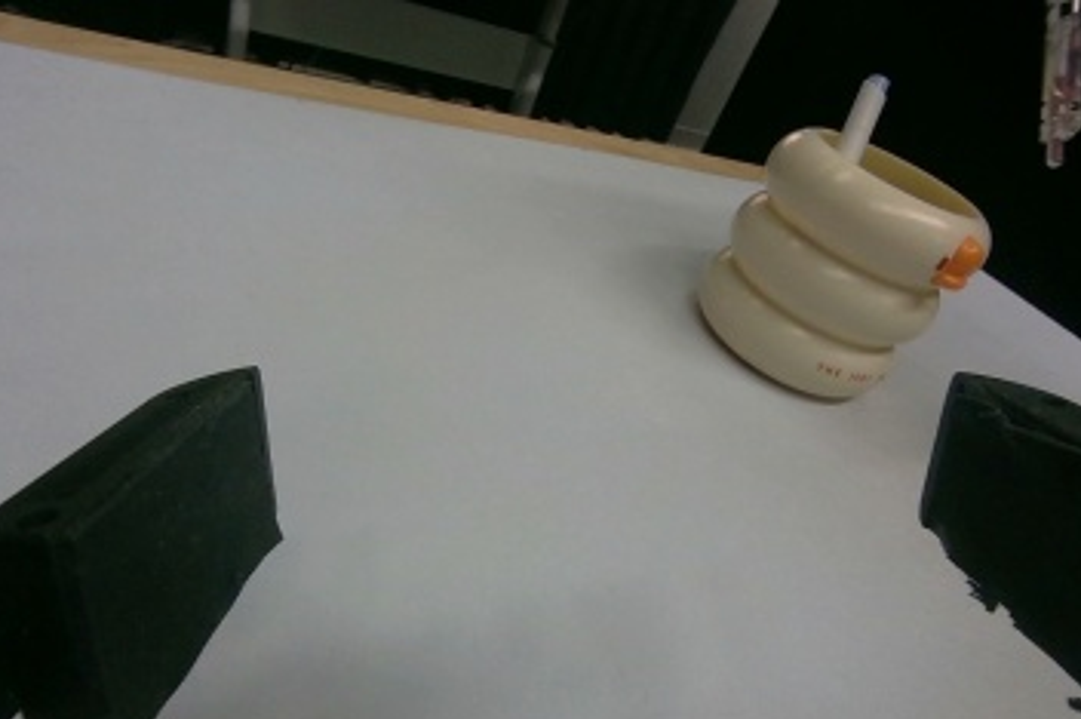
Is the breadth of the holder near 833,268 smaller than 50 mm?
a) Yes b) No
b) No
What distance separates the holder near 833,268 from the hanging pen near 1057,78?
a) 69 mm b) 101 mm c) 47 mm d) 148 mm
b) 101 mm
